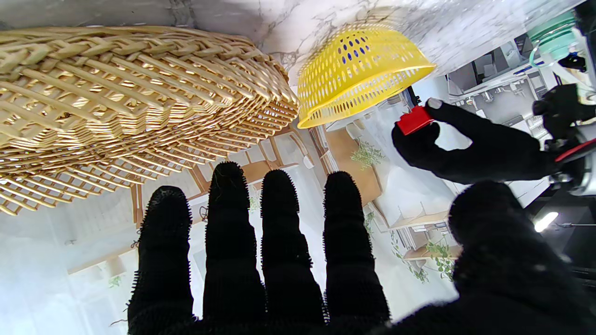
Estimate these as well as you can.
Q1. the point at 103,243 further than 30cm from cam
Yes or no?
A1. Yes.

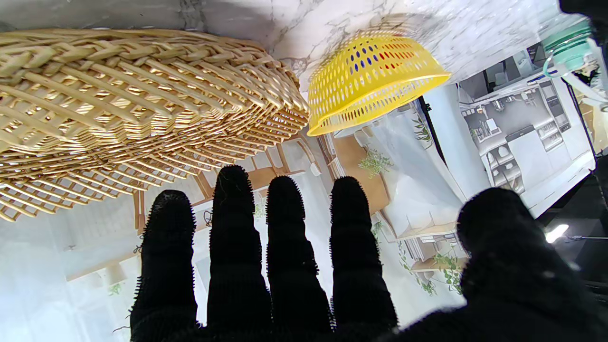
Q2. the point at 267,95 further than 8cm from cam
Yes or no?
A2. Yes.

